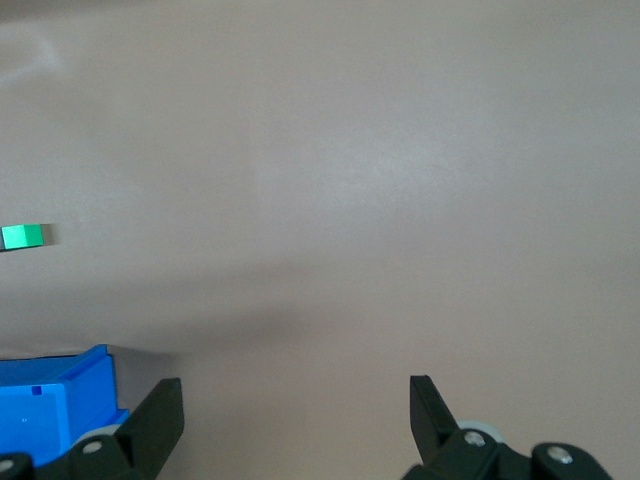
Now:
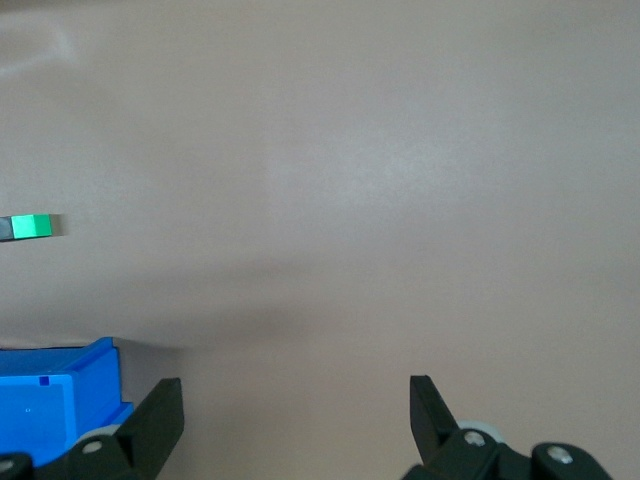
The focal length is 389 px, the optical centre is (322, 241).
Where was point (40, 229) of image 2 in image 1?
[31, 239]
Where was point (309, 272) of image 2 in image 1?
[301, 274]
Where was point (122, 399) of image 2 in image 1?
[118, 406]
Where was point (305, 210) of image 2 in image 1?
[295, 212]
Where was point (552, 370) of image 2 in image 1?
[547, 365]
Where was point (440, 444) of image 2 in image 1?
on the gripper
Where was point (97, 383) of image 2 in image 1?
[91, 391]
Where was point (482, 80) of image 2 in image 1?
[467, 78]
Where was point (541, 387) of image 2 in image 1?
[536, 382]
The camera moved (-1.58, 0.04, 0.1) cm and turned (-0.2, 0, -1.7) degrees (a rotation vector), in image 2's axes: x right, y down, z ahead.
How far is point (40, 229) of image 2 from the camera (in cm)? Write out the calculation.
Match in image 1: (31, 239)
Lens distortion: small
With the camera's turn undone = (31, 239) rotated by (0.2, 0, 1.7) degrees = (31, 229)
Disparity in x = 31 − 40 = -9 px, too small to triangulate
Depth ≈ 61.3 cm
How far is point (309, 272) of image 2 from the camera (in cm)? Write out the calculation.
Match in image 1: (301, 274)
Lens distortion: small
With the camera's turn undone = (301, 274) rotated by (0.2, 0, 1.7) degrees = (300, 272)
Disparity in x = 300 − 309 = -9 px, too small to triangulate
Depth ≈ 64.0 cm
